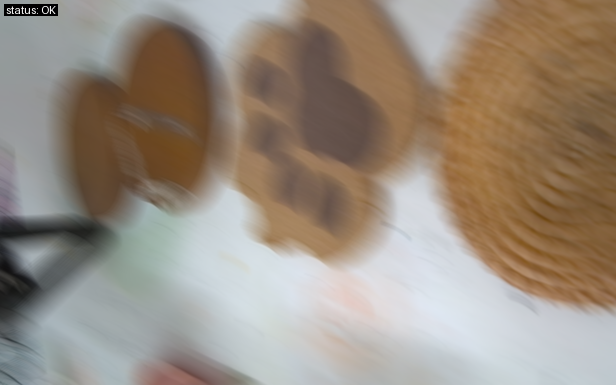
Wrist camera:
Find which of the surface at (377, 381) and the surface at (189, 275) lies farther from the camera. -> The surface at (189, 275)
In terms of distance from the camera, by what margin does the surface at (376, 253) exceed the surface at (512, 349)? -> Approximately 4.3 cm
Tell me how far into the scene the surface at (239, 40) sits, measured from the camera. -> Approximately 22.7 cm
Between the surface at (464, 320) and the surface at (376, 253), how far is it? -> Approximately 4.8 cm
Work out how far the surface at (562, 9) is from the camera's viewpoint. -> Approximately 10.8 cm
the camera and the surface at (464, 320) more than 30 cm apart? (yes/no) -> No
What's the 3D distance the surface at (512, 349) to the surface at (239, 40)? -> Approximately 20.1 cm
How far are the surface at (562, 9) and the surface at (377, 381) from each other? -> Approximately 16.1 cm
